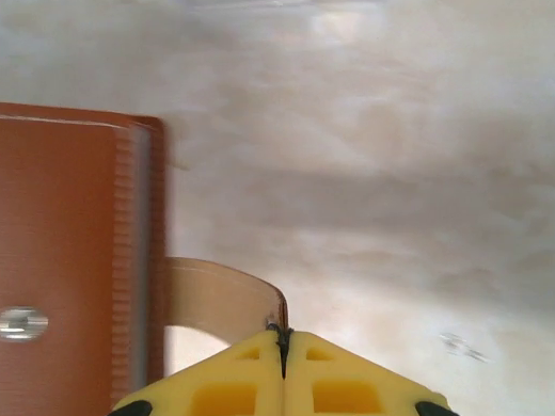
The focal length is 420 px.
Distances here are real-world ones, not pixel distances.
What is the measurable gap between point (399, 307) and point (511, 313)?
0.133 feet

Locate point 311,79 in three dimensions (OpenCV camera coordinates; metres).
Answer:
(0.015, -0.057, 0.183)

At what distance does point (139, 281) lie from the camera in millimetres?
110

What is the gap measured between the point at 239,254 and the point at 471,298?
96mm

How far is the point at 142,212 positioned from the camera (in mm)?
108

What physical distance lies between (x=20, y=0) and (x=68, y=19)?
1.49 inches

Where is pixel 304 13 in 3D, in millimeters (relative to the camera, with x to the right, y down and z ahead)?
(12, -88, 186)

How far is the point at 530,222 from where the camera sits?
0.509 feet

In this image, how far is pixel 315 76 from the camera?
0.182 metres

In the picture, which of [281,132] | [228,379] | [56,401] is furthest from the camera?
[281,132]

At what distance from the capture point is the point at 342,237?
0.174 m

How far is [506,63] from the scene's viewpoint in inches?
6.34

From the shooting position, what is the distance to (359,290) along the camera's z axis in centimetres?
17.1

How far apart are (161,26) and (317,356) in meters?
0.185

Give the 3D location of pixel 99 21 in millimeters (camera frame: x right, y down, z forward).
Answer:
(-93, -98, 217)

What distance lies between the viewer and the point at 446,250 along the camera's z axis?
163mm

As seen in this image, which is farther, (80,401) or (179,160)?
(179,160)

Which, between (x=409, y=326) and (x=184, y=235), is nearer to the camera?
(x=409, y=326)

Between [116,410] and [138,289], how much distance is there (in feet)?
0.163

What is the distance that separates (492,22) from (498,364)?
132 millimetres

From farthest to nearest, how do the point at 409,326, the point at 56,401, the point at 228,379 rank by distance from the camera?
1. the point at 409,326
2. the point at 56,401
3. the point at 228,379

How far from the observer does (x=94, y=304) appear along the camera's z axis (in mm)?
105

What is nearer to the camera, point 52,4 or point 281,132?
point 281,132
